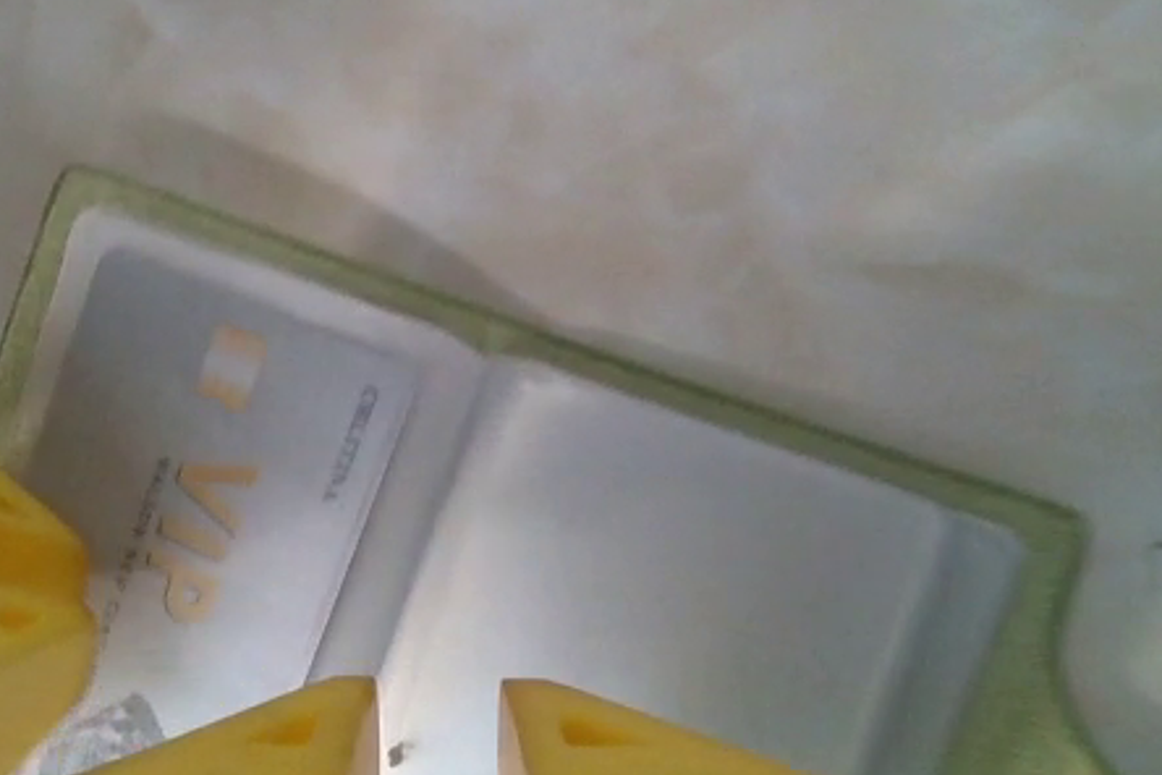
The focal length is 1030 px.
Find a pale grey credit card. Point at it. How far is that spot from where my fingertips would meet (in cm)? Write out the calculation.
Where the fingertips would meet: pixel (441, 730), depth: about 9.3 cm
Pale grey credit card: pixel (221, 433), depth: about 15.8 cm
Ahead = object depth - fingertip depth = 15.8 - 9.3 = 6.5 cm
Right of the fingertips: about -3.3 cm
Down from the fingertips: about -2.1 cm
Straight-line distance = sqrt(ahead^2 + right^2 + down^2) = sqrt(6.5^2 + (-3.3)^2 + (-2.1)^2) = 7.6 cm
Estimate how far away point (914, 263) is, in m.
0.142
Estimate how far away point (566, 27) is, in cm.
16.5
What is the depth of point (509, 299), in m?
0.164
